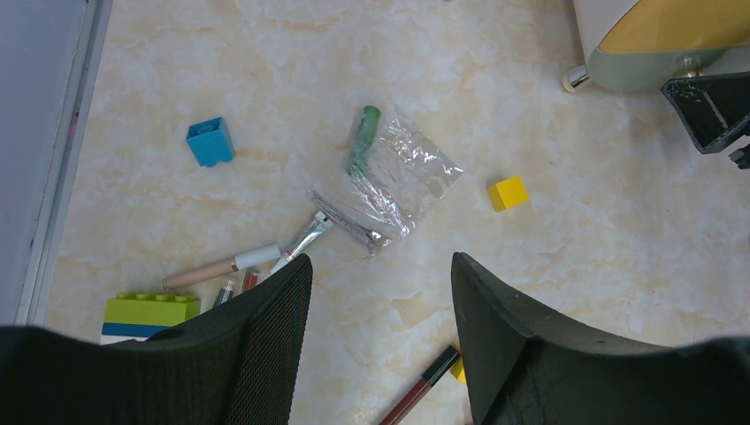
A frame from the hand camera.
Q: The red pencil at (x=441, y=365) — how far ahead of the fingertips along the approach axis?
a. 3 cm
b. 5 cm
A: a
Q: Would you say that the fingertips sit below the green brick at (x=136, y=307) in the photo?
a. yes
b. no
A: b
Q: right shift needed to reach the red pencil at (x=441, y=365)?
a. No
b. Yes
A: b
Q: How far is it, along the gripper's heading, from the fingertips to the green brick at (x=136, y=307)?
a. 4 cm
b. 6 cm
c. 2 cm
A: b
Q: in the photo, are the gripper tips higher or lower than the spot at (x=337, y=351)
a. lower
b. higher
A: b
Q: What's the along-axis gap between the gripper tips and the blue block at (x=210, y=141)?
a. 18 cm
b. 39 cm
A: a
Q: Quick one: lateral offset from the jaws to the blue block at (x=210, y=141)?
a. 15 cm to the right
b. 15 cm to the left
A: b
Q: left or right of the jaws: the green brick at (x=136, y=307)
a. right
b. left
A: b
